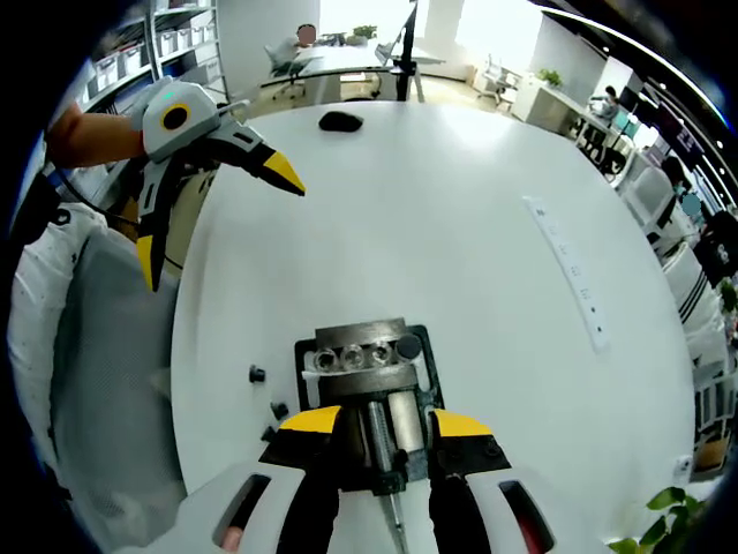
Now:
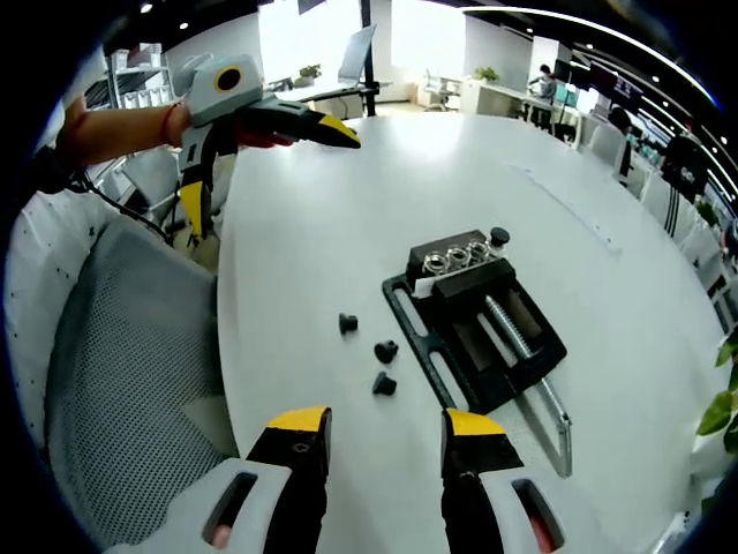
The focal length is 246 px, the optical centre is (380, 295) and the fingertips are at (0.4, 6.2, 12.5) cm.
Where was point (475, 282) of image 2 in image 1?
[359, 389]
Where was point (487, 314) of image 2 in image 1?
[365, 417]
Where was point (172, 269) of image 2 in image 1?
[142, 283]
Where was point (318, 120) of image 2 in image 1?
[264, 161]
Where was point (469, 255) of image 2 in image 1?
[365, 358]
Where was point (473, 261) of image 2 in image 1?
[368, 364]
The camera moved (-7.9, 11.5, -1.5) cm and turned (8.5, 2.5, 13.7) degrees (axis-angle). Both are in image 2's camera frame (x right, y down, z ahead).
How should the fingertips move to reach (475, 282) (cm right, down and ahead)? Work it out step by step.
In image 1: (359, 389)
Lens distortion: small
Without the rotation = (359, 389) rotated by (-8.5, -2.5, -13.7) degrees = (376, 438)
Disparity in y = 438 − 282 = 156 px
Pixels from centre = 438 − 295 = 143 px
Depth = (focal length × move down − pixels from centre × move ahead) ÷ disparity = (246 × 11.5 − 143 × (-1.5)) ÷ 156 = (2829 − (-214.5)) ÷ 156 = 3043.5 ÷ 156 = 19.5 cm
Right of the camera ≈ 8.0 cm
Down from the camera ≈ -1.1 cm
From the fingertips = (right, down, depth) − fingertips = (8.0, -1.1, 19.5) − (0.4, 6.2, 12.5) = (7.6, -7.3, 7.0) cm
Between the fingers? no
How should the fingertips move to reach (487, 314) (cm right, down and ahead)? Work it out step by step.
In image 1: (365, 417)
Lens distortion: small
Without the rotation = (365, 417) rotated by (-8.5, -2.5, -13.7) degrees = (389, 468)
Disparity in y = 468 − 314 = 154 px
Pixels from centre = 468 − 295 = 173 px
Depth = (focal length × move down − pixels from centre × move ahead) ÷ disparity = (246 × 11.5 − 173 × (-1.5)) ÷ 154 = (2829 − (-259.5)) ÷ 154 = 3088.5 ÷ 154 = 20.1 cm
Right of the camera ≈ 9.4 cm
Down from the camera ≈ 1.6 cm
From the fingertips = (right, down, depth) − fingertips = (9.4, 1.6, 20.1) − (0.4, 6.2, 12.5) = (9.0, -4.6, 7.6) cm
Between the fingers? no
